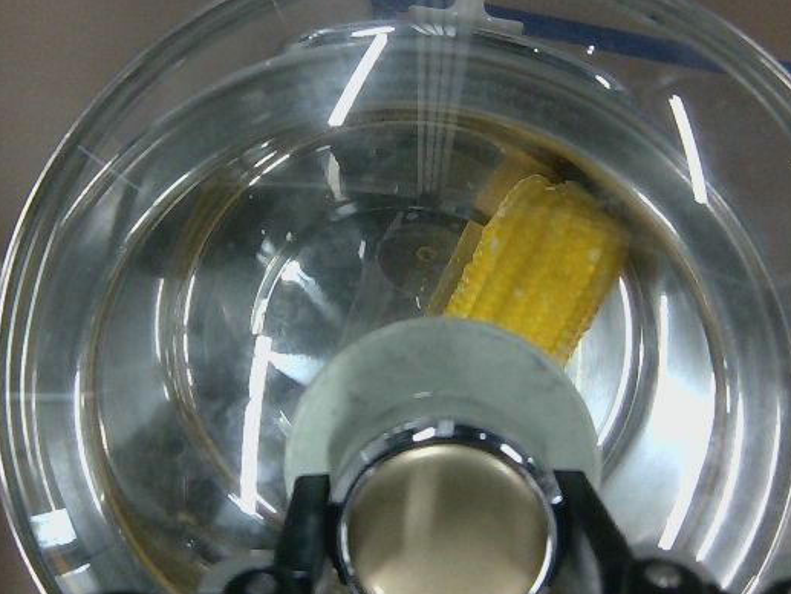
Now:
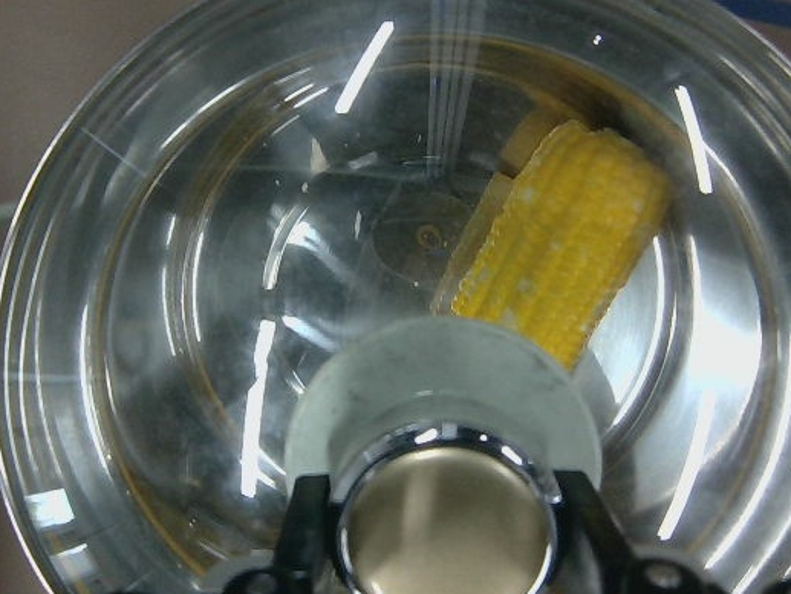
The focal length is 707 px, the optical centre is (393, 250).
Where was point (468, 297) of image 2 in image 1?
hidden
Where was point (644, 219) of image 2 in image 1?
[604, 265]
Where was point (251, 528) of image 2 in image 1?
hidden
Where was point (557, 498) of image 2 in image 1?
on the gripper
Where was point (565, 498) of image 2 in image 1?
on the gripper
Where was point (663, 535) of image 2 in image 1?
hidden
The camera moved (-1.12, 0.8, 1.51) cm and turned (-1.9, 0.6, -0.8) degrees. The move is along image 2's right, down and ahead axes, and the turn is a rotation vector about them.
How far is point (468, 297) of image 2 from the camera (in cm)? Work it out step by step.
Match in image 1: hidden, so can't triangulate
Estimated depth ≈ 24.9 cm
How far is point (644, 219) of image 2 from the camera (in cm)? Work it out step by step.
Match in image 1: (604, 265)
Lens distortion: small
Without the rotation = (604, 265) rotated by (1.9, -0.6, 0.8) degrees = (596, 244)
Parallax in x = 596 - 644 = -48 px
Pixels from centre = 596 - 393 = 203 px
Depth = (focal length · move right - pixels from centre · move ahead) / parallax = (707 · (-1.12) - 203 · 1.51) / (-48) = (-791.84 - 306.53) / (-48) = -1098.37 / (-48) = 22.9 cm
